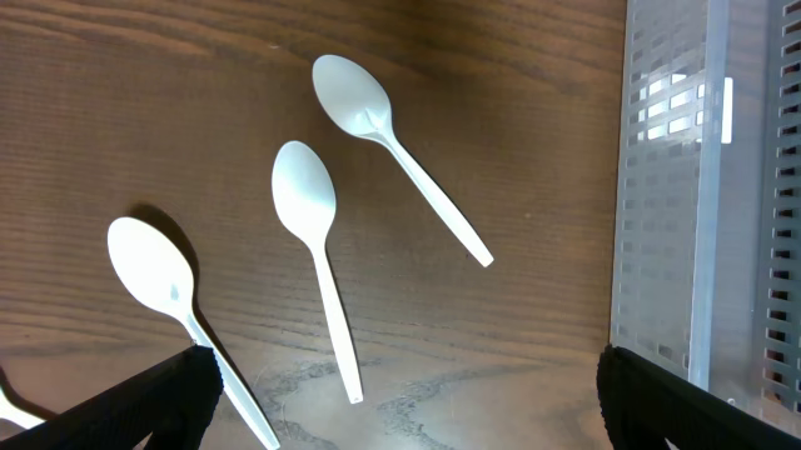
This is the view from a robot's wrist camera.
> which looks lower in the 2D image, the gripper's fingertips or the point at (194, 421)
the point at (194, 421)
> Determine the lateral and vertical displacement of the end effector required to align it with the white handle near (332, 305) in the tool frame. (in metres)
left: 0.044 meters; down: 0.086 meters
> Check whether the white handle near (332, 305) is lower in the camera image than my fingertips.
no
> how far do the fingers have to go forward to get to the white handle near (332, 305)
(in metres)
0.137 meters
